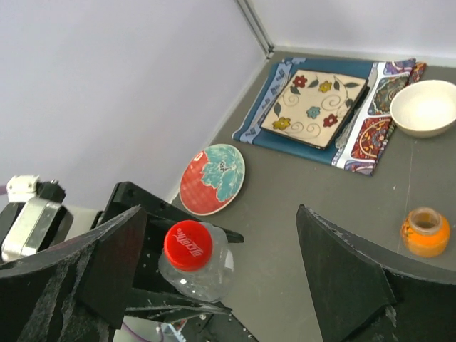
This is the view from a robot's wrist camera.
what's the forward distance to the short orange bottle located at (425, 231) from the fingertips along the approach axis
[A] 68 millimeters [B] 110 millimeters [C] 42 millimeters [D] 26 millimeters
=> B
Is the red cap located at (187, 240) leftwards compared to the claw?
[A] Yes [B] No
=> A
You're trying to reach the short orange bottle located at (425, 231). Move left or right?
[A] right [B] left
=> A
